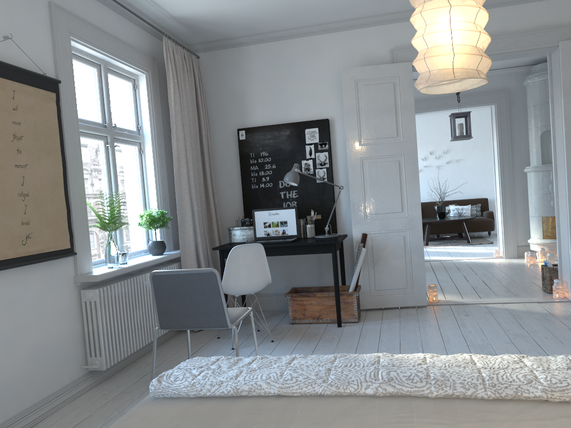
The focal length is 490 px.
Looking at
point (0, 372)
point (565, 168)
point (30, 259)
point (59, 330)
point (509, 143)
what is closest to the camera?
point (0, 372)

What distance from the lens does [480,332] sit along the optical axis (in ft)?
12.6

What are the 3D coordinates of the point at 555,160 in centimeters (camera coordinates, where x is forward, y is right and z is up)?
(475, 259, 60)

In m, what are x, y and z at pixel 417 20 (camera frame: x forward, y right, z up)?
(2.19, 0.59, 0.89)

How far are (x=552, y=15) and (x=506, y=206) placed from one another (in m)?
3.49

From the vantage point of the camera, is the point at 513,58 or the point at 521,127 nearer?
the point at 513,58

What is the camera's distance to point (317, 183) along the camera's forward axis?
4.95 metres

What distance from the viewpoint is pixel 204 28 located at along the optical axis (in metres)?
4.68

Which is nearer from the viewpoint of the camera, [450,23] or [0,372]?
[450,23]

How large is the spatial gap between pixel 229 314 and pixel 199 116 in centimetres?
249

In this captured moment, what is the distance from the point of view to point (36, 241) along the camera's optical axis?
2.89m

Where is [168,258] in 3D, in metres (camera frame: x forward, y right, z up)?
(4.17, -0.99, -0.30)

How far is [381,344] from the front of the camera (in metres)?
3.73

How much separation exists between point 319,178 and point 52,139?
2588mm

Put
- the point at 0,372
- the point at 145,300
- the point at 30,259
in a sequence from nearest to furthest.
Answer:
the point at 0,372 < the point at 30,259 < the point at 145,300

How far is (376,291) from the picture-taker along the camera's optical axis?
15.8 ft

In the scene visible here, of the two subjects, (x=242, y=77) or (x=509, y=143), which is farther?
(x=509, y=143)

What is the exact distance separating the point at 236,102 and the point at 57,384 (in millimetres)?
3204

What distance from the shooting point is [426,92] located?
2.34 m

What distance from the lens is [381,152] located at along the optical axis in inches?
186

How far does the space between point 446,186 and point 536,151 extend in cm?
450

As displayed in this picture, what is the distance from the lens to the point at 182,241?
14.5 feet

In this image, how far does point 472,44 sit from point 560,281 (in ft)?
11.2
